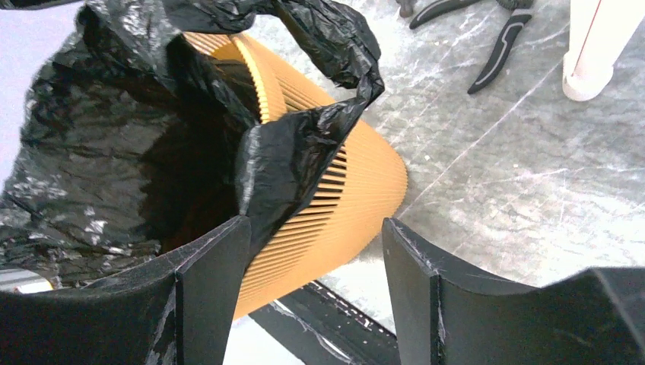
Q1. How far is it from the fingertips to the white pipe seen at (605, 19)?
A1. 219 millimetres

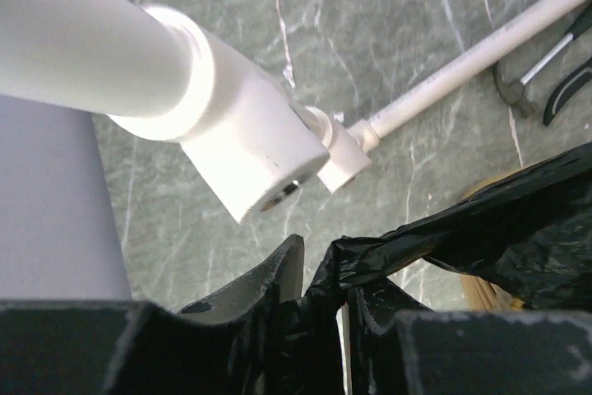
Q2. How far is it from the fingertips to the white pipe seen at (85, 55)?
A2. 105 millimetres

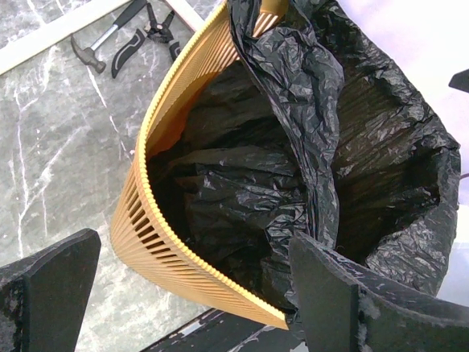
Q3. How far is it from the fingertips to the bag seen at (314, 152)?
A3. 97 millimetres

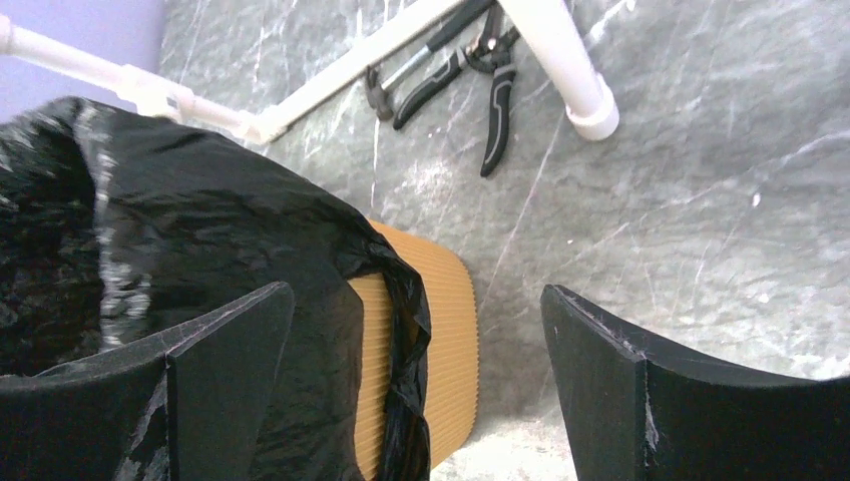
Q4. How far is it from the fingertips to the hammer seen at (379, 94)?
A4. 374 millimetres

